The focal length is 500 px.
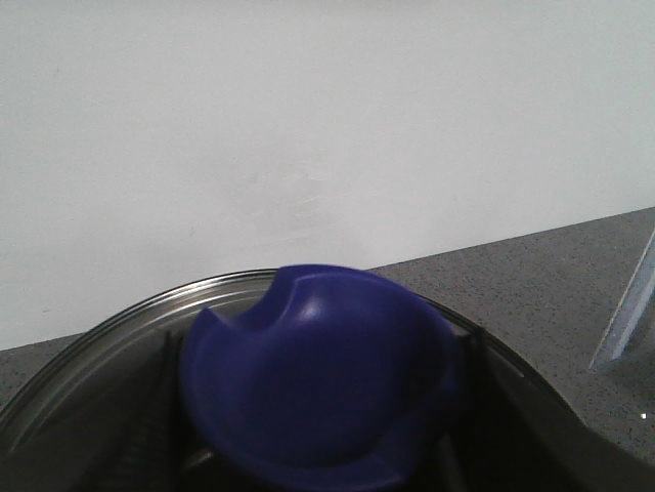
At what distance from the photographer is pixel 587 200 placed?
1.777 ft

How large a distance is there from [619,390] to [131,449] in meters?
0.379

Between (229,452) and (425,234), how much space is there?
0.393m

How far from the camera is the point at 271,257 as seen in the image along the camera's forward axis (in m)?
0.410

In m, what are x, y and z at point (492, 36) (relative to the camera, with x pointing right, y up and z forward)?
(0.127, 0.146, 0.393)

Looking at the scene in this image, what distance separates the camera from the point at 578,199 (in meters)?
0.534

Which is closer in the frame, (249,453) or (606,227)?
(249,453)

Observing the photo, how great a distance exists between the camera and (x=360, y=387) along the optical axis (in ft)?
0.370

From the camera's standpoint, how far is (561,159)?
0.488 m

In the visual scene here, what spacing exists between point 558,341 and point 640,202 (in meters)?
0.279

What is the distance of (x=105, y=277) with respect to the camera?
35.9 cm

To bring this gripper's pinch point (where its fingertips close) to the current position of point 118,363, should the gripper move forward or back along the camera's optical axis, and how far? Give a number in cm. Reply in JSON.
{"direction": "forward", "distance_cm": 4.6}

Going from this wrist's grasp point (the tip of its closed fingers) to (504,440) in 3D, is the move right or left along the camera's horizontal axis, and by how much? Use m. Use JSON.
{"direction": "right", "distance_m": 0.034}

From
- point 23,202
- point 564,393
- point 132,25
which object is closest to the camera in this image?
point 132,25

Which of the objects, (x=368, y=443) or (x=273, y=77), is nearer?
(x=368, y=443)

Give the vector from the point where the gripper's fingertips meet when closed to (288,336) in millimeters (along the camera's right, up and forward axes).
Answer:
(-9, 7, 1)

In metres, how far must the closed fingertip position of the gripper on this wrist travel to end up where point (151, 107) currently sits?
0.249

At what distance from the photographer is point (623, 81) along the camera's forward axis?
46.6cm

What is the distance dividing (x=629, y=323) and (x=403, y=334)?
0.396 meters

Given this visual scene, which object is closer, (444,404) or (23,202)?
(444,404)

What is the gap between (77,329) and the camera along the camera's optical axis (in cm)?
37.0

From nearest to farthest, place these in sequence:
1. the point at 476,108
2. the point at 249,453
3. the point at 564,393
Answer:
the point at 249,453, the point at 564,393, the point at 476,108

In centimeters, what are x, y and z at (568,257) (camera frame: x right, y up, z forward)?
(23.9, -3.2, 50.5)

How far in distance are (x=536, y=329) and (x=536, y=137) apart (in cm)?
17.2

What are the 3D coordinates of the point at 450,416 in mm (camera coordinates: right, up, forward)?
(25, -38, 102)

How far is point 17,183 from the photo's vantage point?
0.997 feet

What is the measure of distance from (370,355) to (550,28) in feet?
1.259
